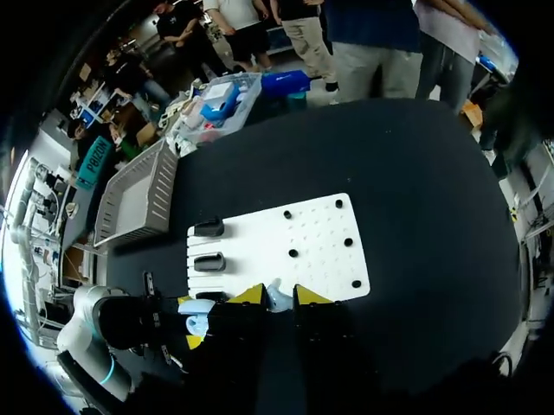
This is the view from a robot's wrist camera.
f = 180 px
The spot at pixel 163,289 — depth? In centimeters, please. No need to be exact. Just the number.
31

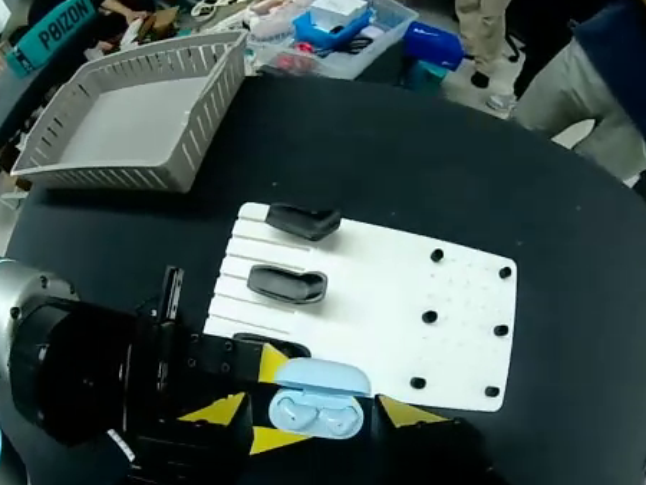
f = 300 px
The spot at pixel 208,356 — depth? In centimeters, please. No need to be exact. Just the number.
15

